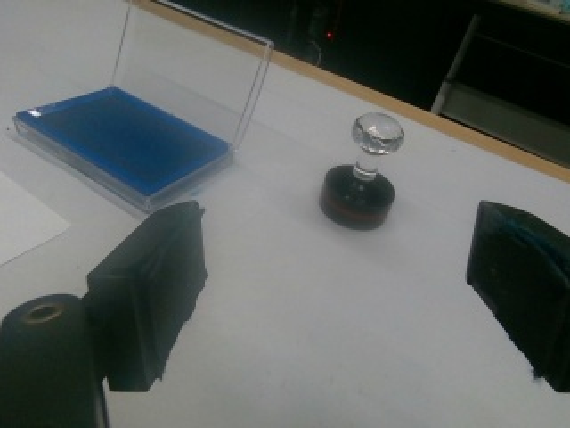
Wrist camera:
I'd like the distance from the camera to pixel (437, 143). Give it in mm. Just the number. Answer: 402
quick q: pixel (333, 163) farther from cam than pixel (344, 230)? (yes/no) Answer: Yes.
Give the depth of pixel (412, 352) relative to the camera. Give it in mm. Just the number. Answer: 204
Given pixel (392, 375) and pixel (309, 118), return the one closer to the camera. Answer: pixel (392, 375)
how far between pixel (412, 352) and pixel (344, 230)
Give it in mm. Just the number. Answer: 95
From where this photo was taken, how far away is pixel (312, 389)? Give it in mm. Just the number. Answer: 180
